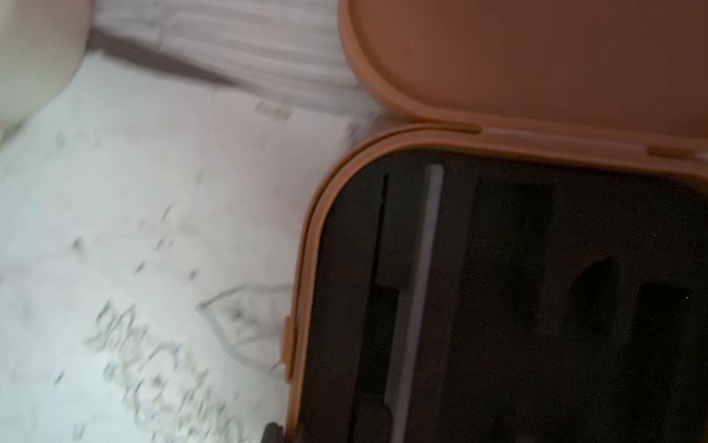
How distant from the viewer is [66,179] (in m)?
0.093

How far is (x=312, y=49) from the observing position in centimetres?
10.3

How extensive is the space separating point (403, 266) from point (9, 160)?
4.65 inches

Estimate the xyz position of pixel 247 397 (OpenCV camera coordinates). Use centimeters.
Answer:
(-3.3, 5.0, 10.4)

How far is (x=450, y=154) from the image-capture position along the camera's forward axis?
10.2 cm

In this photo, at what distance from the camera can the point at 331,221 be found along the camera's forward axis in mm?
97

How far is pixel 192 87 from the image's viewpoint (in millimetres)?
98

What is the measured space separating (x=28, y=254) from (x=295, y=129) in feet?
0.289

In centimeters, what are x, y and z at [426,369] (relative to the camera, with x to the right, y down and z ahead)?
(1.9, 3.8, 10.2)

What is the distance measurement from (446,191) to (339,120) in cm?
3.5

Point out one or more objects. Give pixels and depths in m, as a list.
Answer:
- open tan case (559,236): 0.104 m

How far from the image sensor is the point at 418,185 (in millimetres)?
101

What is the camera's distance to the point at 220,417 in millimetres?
103

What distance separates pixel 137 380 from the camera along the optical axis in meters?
0.098

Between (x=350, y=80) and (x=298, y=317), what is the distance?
64 mm
